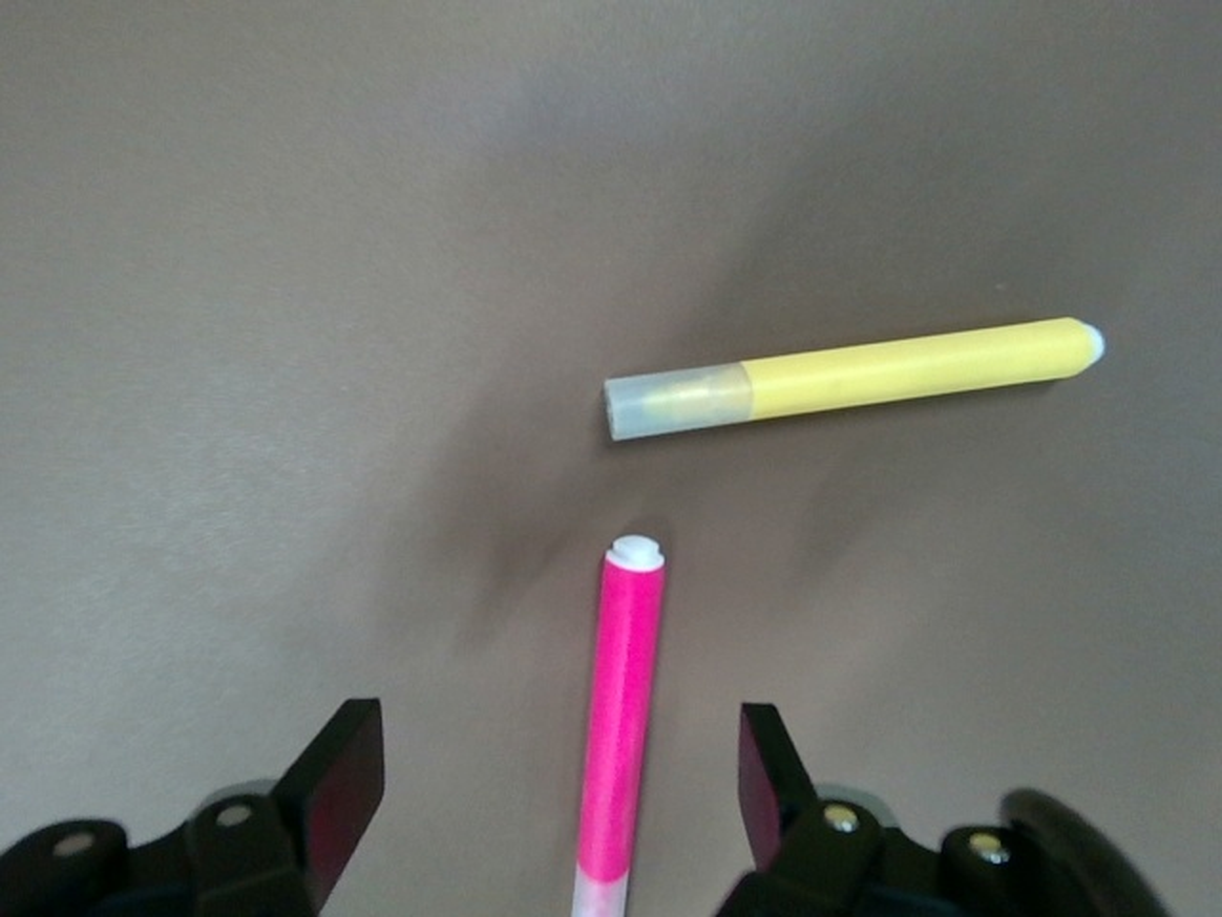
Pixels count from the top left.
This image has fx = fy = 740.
The yellow pen at pixel (856, 377) — how long is it?
(A) 26.8 centimeters (B) 13.3 centimeters (C) 6.6 centimeters
Answer: (B)
How much jaw opening does the yellow pen at pixel (856, 377) require?
Answer: 1.5 centimeters
So how far is the magenta pen at pixel (623, 734) from the yellow pen at pixel (856, 377)?
(A) 17.4 centimeters (B) 7.6 centimeters (C) 11.5 centimeters (D) 5.0 centimeters
Answer: (C)
